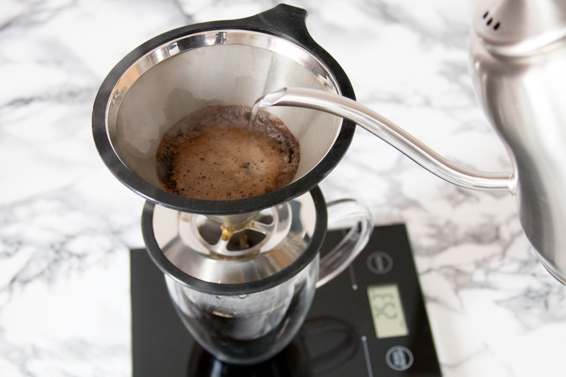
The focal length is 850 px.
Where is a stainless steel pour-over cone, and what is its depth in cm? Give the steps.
Location: (219, 81)
Endpoints: (92, 122), (346, 79)
Size in the image = √((346 − 92)² + (122 − 79)²) = 258 px
Physical size ≈ 12.8 cm
Depth = focal length × physical size ÷ size in the image = 850 × 12.8 ÷ 258 = 42.2 cm
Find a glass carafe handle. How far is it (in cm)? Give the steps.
Location: (348, 241)
Endpoints: (317, 287), (358, 202)
Size in the image = √((358 − 317)² + (287 − 202)²) = 94 px
Physical size ≈ 5.7 cm
Depth = focal length × physical size ÷ size in the image = 850 × 5.7 ÷ 94 = 51.5 cm
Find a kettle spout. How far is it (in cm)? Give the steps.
Location: (390, 137)
Endpoints: (268, 94), (514, 191)
Size in the image = √((514 − 268)² + (191 − 94)²) = 264 px
Physical size ≈ 11.5 cm
Depth = focal length × physical size ÷ size in the image = 850 × 11.5 ÷ 264 = 37.0 cm
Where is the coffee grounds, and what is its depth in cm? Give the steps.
Location: (227, 155)
Endpoints: (156, 159), (299, 150)
Size in the image = √((299 − 156)² + (159 − 150)²) = 143 px
Physical size ≈ 7.5 cm
Depth = focal length × physical size ÷ size in the image = 850 × 7.5 ÷ 143 = 44.6 cm
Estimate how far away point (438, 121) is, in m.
0.613
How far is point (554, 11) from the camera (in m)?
0.311
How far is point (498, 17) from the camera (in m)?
0.319
